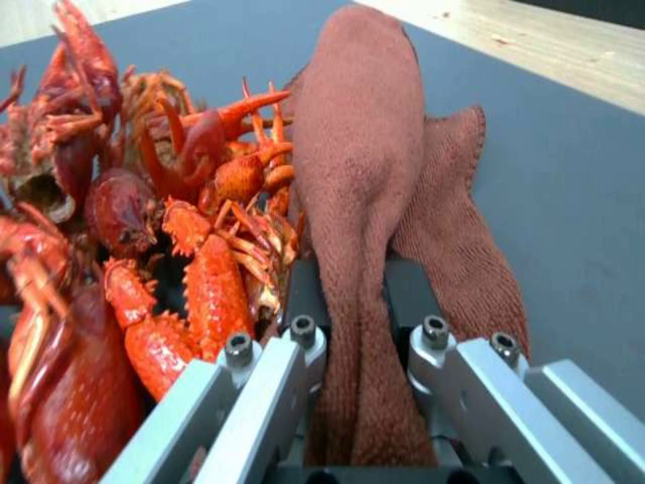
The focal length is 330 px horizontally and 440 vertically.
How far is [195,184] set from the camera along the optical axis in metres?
0.163

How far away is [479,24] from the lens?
12.96 inches

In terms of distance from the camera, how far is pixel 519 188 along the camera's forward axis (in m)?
0.176

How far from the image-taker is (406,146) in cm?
13.6

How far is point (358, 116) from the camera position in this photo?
13.4 centimetres

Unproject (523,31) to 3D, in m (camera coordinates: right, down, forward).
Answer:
(0.193, -0.154, 0.313)

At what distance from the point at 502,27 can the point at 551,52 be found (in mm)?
59

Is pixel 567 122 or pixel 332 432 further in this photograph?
pixel 567 122

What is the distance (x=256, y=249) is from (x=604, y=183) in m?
0.186

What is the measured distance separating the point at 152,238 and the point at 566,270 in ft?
0.615

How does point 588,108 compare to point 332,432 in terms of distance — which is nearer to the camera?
point 332,432

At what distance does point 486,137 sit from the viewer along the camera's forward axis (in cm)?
20.4

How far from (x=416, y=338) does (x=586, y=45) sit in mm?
324

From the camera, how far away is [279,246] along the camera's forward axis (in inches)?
5.73

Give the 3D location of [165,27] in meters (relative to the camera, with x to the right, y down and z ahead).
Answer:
(-0.177, -0.183, 0.364)

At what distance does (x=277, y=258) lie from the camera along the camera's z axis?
14.5cm

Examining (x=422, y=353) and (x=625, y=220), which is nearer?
(x=422, y=353)
